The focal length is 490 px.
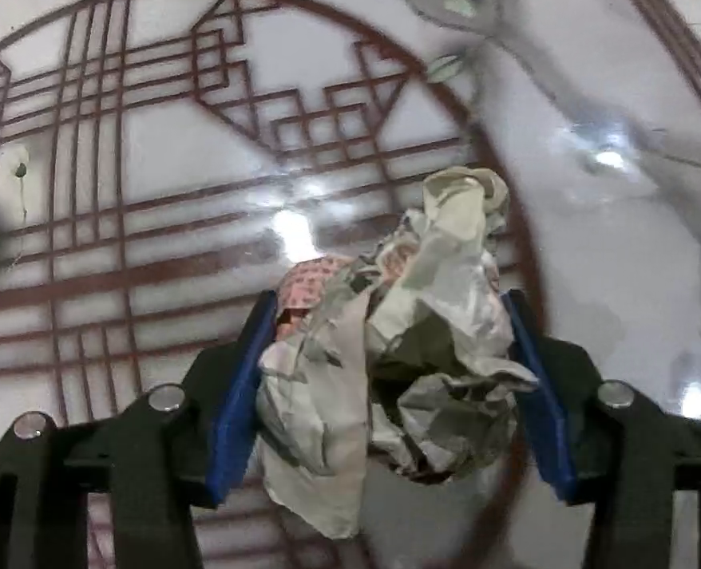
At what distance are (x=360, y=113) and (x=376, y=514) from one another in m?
0.198

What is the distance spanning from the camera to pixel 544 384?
0.274 ft

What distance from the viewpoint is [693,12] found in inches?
52.62

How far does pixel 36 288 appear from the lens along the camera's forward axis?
0.215 metres

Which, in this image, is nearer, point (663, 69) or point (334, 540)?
point (334, 540)

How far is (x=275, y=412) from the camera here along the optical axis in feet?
0.303

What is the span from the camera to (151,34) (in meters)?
0.263

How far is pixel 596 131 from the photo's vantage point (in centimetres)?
25.4

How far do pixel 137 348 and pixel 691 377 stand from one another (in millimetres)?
274

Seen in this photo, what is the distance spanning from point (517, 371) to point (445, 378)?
1.4cm

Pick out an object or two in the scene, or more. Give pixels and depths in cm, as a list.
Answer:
- crumpled beige printed paper ball (398,356): 9.6 cm
- patterned table (78,124): 24.3 cm

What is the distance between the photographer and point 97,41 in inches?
10.28

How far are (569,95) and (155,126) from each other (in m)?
0.244

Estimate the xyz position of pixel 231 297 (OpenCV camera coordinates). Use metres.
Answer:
(-0.054, 0.007, 0.220)

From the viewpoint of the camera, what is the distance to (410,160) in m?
0.243

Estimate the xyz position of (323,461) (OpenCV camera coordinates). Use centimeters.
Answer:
(-0.6, 3.5, 9.2)

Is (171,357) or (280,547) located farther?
(171,357)
